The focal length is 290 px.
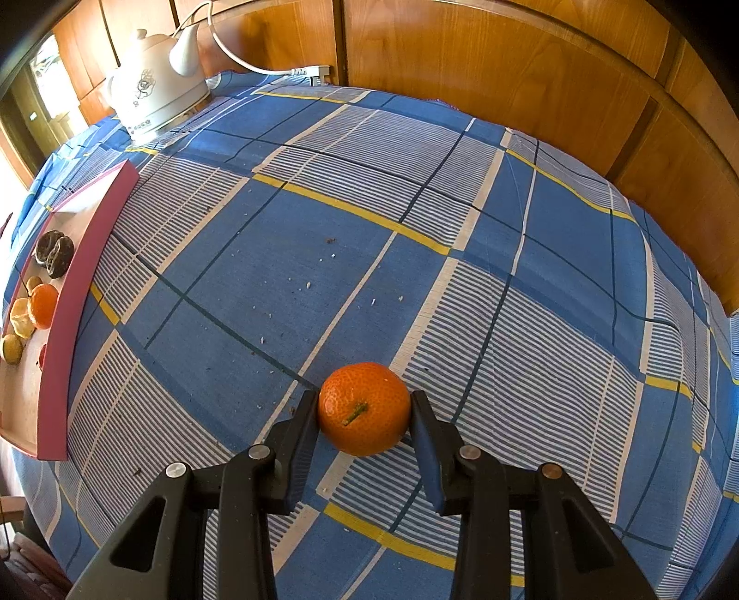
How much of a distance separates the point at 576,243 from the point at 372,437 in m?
0.210

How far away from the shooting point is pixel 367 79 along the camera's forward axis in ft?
0.931

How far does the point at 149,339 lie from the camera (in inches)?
5.62

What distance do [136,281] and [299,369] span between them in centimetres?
15.0

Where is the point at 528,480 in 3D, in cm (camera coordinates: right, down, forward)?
(5.0, 4.8, 6.6)

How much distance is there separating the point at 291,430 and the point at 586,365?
0.171m

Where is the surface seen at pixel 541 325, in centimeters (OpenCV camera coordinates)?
(10.6, 0.2, 14.6)

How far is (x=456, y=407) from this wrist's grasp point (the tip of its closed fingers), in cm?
4.4

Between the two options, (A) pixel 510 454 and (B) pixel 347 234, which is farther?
(B) pixel 347 234

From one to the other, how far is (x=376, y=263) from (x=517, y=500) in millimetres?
139

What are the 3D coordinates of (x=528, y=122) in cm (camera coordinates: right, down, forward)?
(19.7, -24.0, 23.3)

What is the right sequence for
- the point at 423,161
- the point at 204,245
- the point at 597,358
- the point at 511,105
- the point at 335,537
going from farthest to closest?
the point at 511,105 → the point at 423,161 → the point at 204,245 → the point at 597,358 → the point at 335,537

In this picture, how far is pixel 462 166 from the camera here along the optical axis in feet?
0.660

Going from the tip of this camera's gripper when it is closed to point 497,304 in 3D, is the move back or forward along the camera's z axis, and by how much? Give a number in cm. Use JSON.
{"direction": "forward", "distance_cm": 2.3}

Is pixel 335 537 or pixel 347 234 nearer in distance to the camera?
pixel 335 537

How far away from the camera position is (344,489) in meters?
0.114

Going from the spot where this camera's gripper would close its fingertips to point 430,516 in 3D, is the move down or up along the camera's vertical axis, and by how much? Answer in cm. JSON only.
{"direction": "down", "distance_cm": 5.4}

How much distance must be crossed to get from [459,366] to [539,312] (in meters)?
0.066

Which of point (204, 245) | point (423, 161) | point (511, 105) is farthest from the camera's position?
point (511, 105)

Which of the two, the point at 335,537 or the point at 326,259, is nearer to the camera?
the point at 335,537

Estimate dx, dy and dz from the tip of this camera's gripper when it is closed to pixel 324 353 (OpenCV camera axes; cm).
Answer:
(-2.1, -2.1, 1.3)

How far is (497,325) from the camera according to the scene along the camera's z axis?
147mm

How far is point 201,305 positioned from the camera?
0.153 m

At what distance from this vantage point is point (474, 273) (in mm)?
160

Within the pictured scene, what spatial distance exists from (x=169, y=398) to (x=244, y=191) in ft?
0.522

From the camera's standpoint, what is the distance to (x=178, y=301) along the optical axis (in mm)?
154

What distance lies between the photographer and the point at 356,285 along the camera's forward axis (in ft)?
0.518
